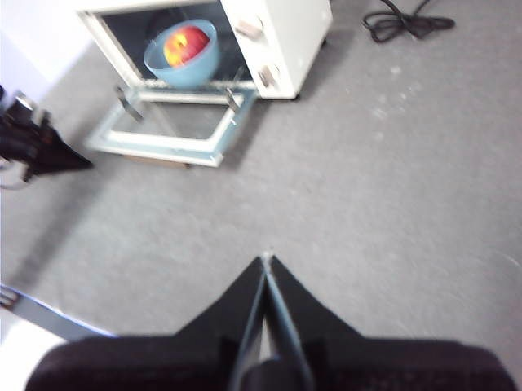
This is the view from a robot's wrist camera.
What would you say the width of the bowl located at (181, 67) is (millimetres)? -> Around 124 millimetres, I'd say.
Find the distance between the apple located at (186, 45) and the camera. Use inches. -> 21.4 inches from the camera.
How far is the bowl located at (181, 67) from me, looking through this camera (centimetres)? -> 52.8 centimetres.
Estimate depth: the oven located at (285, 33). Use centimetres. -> 52.6 centimetres from the camera.
